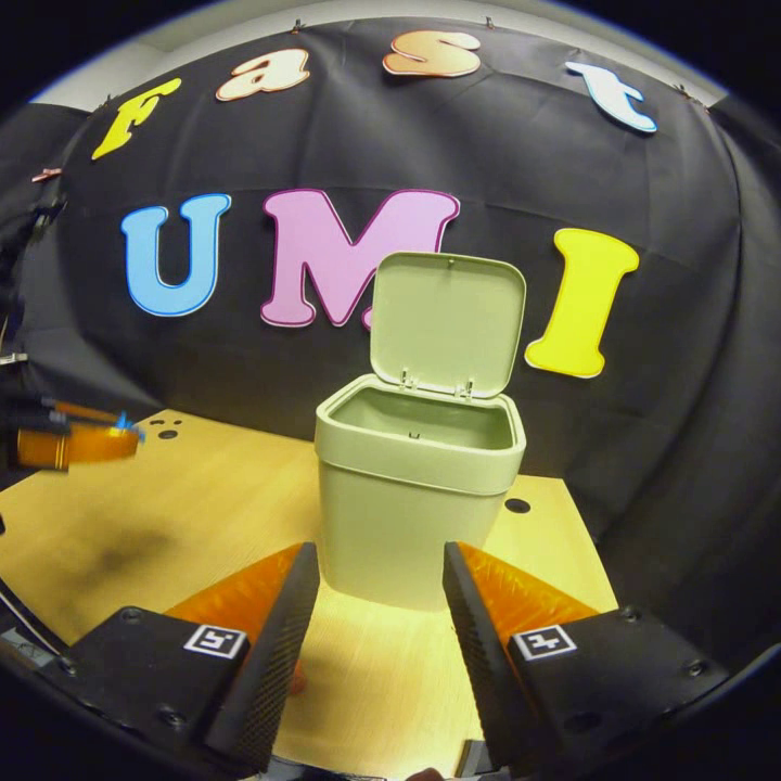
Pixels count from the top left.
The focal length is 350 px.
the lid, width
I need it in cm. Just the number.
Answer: 19.1
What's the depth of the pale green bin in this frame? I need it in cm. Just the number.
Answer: 49.5
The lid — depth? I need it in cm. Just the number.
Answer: 40.9
